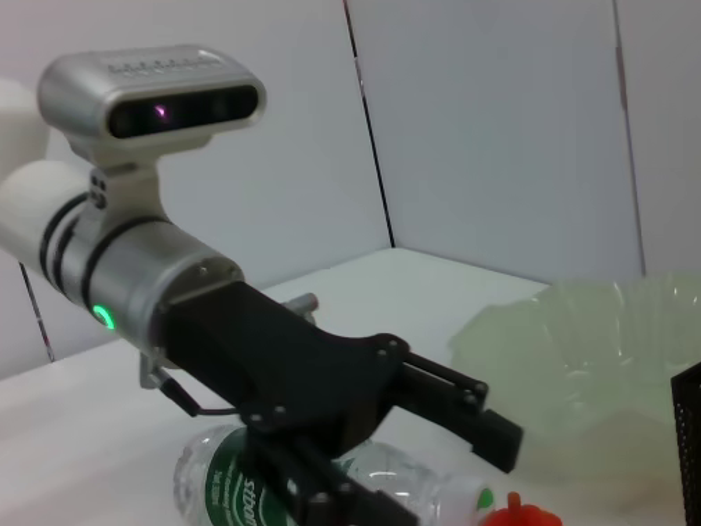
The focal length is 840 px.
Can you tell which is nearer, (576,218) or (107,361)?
(576,218)

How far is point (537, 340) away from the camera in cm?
57.7

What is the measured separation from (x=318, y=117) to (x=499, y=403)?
512 mm

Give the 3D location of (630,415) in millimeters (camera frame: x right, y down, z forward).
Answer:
(138, 75, 412)

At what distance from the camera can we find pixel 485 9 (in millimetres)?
730

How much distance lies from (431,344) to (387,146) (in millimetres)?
328

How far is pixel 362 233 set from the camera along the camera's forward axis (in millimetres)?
1003

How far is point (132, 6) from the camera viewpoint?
0.84m

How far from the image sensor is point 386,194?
39.29 inches

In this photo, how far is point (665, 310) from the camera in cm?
57.5

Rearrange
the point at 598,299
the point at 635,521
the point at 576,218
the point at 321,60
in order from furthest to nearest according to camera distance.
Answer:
the point at 321,60 → the point at 576,218 → the point at 598,299 → the point at 635,521

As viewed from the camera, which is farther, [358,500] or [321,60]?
[321,60]

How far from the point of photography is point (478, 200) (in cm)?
83.0

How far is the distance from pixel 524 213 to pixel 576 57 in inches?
6.59

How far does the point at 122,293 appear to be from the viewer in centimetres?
37.0

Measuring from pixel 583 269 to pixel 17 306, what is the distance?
21.51 inches

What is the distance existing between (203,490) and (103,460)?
18.9 centimetres

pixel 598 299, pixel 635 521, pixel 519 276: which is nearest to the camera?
pixel 635 521

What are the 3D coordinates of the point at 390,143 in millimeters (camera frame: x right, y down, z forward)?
(46, -136, 950)

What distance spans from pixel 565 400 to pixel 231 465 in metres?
0.23

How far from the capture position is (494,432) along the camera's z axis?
0.33m

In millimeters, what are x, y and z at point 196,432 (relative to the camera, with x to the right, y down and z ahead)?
(-114, 125, 631)

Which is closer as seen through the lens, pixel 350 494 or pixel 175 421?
pixel 350 494
